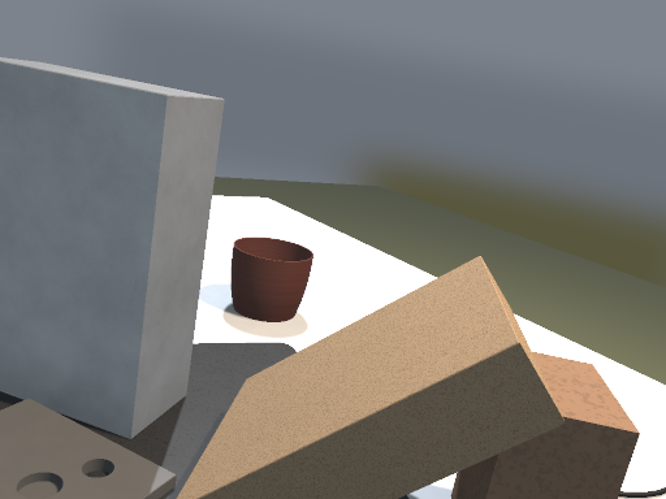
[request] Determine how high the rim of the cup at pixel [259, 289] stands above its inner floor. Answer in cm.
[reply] 7.3
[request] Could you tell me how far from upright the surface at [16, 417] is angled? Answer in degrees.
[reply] 90
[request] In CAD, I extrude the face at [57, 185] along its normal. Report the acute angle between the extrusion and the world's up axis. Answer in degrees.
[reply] 90
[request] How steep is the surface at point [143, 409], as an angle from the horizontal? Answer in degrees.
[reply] 90
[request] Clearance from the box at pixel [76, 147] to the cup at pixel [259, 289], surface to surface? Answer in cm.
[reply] 18.6
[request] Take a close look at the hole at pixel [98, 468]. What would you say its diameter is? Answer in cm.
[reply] 2.0
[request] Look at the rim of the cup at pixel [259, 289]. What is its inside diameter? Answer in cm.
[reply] 9.3
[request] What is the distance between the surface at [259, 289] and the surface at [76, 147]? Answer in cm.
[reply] 31.6
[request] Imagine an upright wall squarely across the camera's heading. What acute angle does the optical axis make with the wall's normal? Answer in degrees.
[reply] 15
